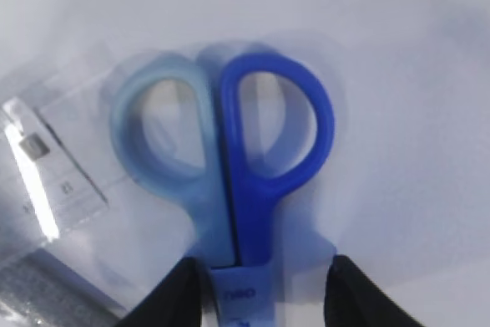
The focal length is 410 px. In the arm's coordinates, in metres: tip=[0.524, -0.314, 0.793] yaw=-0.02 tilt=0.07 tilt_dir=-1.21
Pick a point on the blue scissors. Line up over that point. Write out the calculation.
Blue scissors: pixel (239, 206)
Where the gripper would land: (261, 268)
Gap right in the picture ~ -0.006 m
Gap up in the picture ~ 0.025 m
Picture right, in the arm's axes = (cos(yaw), sin(yaw)) = (cos(-0.02), sin(-0.02)) = (1.000, -0.020)
Picture up, in the arm's axes = (-sin(yaw), cos(yaw)) = (0.020, 1.000)
Move = gap right * picture right + gap up * picture up = -0.006 * (1.000, -0.020) + 0.025 * (0.020, 1.000) = (-0.005, 0.025) m
Target = tip + move = (0.524, -0.314) + (-0.005, 0.025) = (0.519, -0.289) m
Distance to move = sqrt((-0.005)**2 + 0.025**2) = 0.025 m
Lined up already (within 0.02 m)? 0.025 >= 0.02, so no
